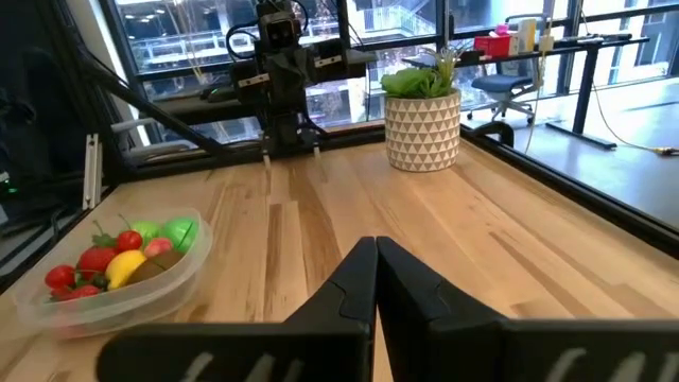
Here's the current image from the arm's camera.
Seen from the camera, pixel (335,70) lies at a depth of 0.57 metres.
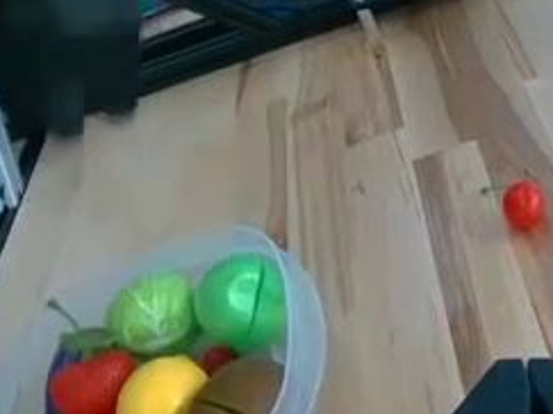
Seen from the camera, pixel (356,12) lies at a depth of 0.67 metres.
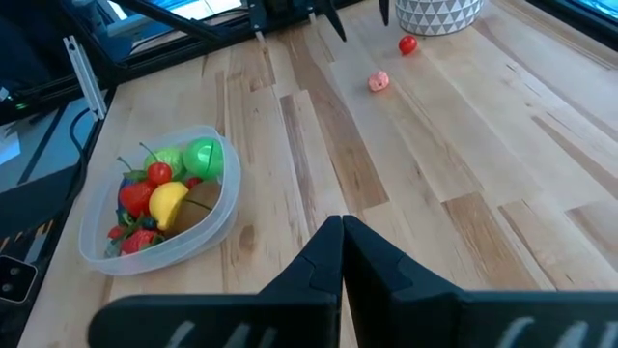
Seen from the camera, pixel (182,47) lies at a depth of 0.64 metres.
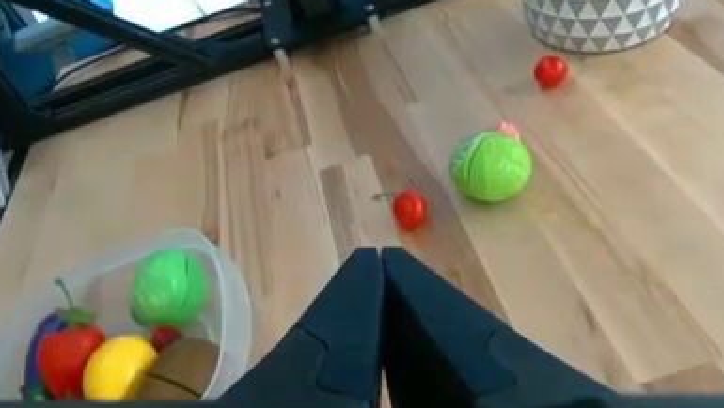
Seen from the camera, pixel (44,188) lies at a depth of 0.60 metres.
